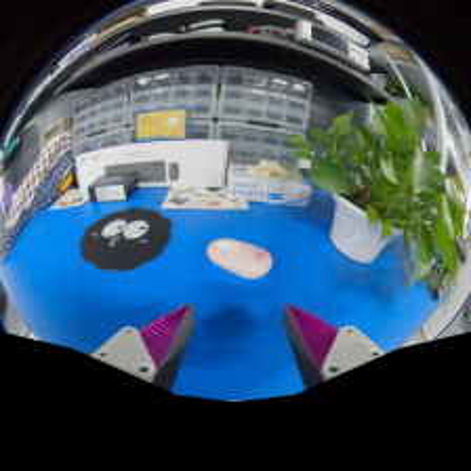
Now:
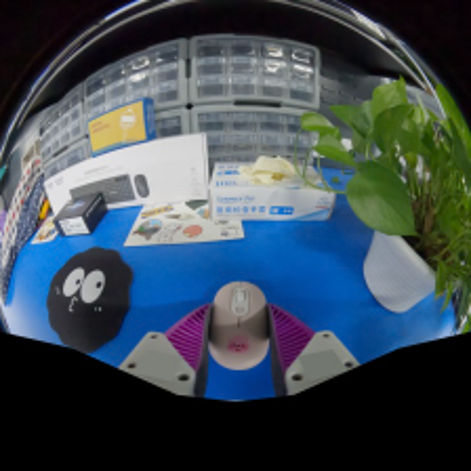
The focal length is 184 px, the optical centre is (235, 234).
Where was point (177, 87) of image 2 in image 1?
[209, 104]
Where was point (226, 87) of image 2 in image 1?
[242, 109]
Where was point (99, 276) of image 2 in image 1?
[142, 223]
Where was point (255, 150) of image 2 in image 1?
[257, 158]
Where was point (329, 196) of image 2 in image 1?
[307, 189]
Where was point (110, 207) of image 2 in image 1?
[141, 185]
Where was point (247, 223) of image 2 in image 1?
[250, 203]
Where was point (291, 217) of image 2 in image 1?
[280, 202]
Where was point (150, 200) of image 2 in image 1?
[178, 183]
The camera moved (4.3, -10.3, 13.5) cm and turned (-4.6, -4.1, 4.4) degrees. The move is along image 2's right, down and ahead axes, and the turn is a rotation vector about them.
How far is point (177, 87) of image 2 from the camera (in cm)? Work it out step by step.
Same point in image 1: (209, 104)
Lens distortion: too large to triangulate
Depth ≈ 27.0 cm
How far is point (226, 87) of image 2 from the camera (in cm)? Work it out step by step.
Same point in image 1: (242, 109)
Lens distortion: too large to triangulate
Depth ≈ 28.4 cm
